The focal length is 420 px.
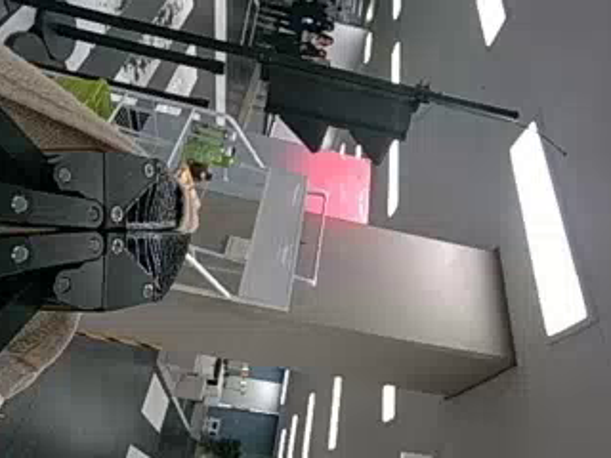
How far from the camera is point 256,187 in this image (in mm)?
2447

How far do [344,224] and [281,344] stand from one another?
0.777 m

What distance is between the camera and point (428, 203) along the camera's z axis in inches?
157.68

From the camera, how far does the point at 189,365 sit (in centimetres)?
714.0

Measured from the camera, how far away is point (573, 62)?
7.016ft

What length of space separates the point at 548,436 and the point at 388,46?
24.755ft

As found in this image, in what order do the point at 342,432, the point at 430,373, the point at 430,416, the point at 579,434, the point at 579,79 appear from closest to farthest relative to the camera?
1. the point at 579,434
2. the point at 579,79
3. the point at 430,373
4. the point at 430,416
5. the point at 342,432

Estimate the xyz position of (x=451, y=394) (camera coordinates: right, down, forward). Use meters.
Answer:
(0.960, 1.086, 2.664)

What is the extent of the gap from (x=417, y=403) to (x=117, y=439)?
3.680 m

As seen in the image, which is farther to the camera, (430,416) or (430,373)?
(430,416)

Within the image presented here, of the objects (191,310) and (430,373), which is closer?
(191,310)

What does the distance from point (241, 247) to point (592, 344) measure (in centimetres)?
167.6

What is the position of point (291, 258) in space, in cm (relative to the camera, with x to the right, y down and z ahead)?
(-5.6, 12.2, 171.3)

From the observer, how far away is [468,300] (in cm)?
228.5

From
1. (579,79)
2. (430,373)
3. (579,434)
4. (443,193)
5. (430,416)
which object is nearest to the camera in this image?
(579,434)

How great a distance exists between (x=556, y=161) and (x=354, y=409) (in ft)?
13.103

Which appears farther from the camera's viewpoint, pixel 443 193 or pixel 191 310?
pixel 443 193

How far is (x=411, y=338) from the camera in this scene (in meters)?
2.100

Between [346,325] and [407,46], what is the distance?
5.643 meters

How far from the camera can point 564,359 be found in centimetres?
176.9

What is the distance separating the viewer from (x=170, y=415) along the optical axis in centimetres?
782.0

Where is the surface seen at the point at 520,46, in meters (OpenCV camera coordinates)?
(1.502, -1.276, 2.790)

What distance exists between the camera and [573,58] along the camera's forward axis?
214.7 centimetres
